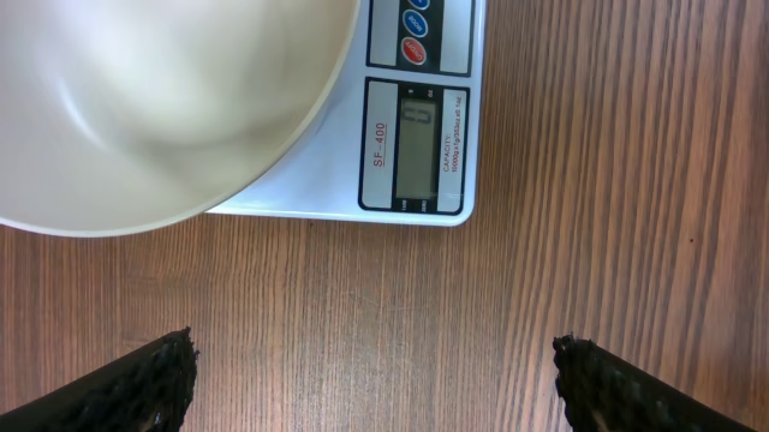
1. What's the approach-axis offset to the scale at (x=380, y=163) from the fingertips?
122mm.
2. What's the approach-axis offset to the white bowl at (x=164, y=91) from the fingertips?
115mm.
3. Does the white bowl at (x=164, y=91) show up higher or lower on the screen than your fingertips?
Higher.
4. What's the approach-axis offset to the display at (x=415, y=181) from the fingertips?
120mm.
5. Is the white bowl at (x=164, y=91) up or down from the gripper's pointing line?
Up.
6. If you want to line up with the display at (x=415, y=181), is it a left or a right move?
Right.
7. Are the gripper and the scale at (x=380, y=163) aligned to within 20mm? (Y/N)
Y.
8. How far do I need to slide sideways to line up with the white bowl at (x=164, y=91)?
102mm to the left.
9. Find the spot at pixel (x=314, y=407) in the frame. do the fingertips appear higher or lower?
Higher.
